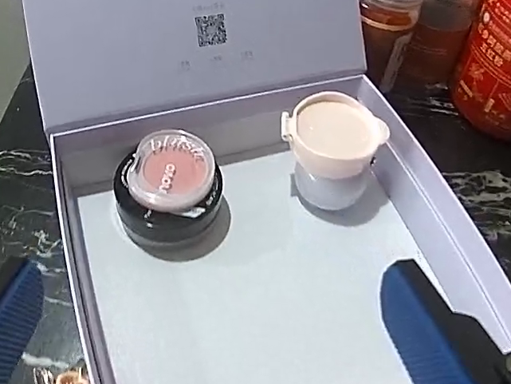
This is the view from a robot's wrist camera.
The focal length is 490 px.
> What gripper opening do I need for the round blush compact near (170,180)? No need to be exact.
6 centimetres
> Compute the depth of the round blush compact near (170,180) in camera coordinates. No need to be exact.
28 centimetres
